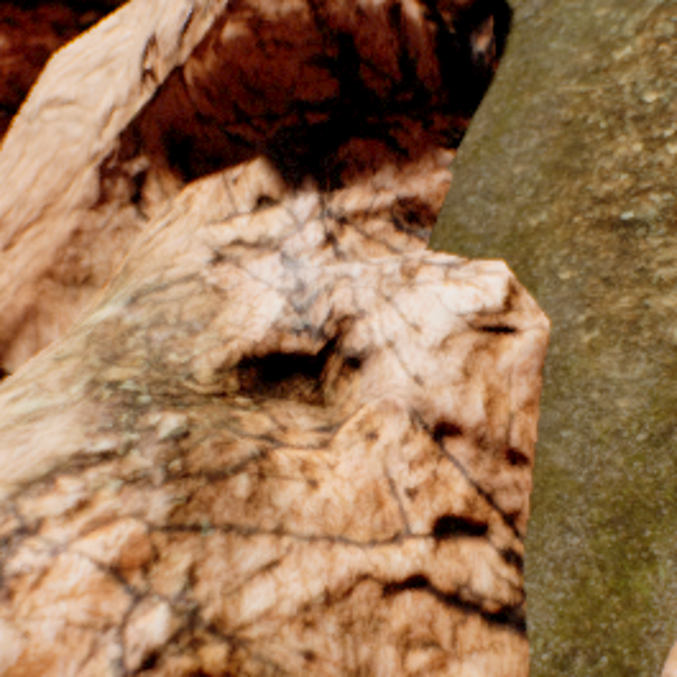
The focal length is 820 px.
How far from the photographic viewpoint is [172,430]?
9.99m

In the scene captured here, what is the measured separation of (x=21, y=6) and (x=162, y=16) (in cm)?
801

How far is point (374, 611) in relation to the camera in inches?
372

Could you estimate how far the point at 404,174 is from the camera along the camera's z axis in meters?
13.8

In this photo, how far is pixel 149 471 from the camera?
9618 mm

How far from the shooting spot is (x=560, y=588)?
32.8ft

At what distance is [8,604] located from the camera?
27.7 ft

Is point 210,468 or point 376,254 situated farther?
point 376,254

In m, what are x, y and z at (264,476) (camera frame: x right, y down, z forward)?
(-0.87, 1.71, 9.92)

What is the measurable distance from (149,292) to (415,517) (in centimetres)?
541

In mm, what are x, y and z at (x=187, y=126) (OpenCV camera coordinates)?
(-2684, -3803, 15394)

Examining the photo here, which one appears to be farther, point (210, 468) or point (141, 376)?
point (141, 376)

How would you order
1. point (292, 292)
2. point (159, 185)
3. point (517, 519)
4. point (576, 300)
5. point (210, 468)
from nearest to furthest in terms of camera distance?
point (210, 468)
point (517, 519)
point (576, 300)
point (292, 292)
point (159, 185)

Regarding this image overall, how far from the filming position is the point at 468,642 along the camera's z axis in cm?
972

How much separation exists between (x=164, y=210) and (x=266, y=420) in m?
5.91

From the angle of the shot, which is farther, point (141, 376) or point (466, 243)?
point (466, 243)

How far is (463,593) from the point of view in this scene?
392 inches

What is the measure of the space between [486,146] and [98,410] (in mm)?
7464

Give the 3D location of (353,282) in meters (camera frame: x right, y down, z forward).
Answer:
(0.28, -0.82, 12.57)

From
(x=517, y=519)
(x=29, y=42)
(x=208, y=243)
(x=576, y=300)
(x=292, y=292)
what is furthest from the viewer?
(x=29, y=42)

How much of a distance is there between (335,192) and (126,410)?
5.59 m

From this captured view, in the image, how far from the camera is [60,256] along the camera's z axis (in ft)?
56.7

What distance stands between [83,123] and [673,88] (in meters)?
12.1
